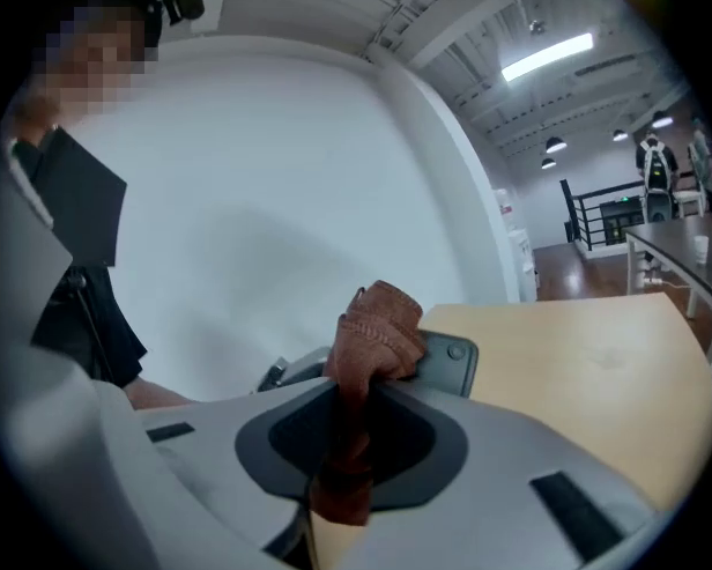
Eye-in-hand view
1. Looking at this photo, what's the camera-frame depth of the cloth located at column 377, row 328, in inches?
3.9 inches.
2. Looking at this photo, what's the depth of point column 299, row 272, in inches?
21.4 inches.
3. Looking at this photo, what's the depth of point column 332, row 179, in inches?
25.4 inches.
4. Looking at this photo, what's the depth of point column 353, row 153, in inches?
28.4 inches.
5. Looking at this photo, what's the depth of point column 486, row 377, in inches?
13.3 inches.
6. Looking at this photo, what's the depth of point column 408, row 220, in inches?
33.5 inches.
